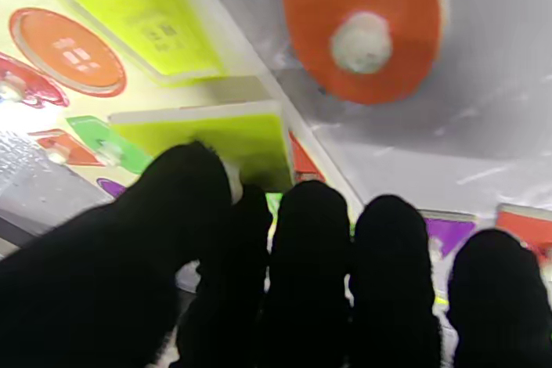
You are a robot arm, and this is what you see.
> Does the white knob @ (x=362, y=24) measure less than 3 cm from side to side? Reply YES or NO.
YES
